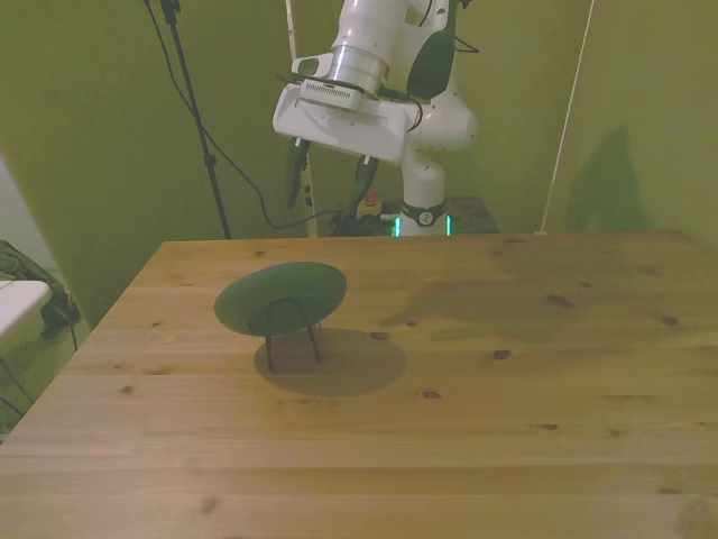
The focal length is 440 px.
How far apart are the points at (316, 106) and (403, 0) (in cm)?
17.6
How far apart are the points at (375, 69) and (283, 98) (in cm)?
14.0
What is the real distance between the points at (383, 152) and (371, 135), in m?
0.028
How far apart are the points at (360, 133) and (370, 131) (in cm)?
1.4
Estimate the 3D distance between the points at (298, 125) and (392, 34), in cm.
17.4
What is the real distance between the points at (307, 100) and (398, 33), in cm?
15.3
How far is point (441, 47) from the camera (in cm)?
64.5
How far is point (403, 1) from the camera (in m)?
0.581
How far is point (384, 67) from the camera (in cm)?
59.3
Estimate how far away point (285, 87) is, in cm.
62.7
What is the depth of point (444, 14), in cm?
70.4
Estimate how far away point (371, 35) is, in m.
0.575
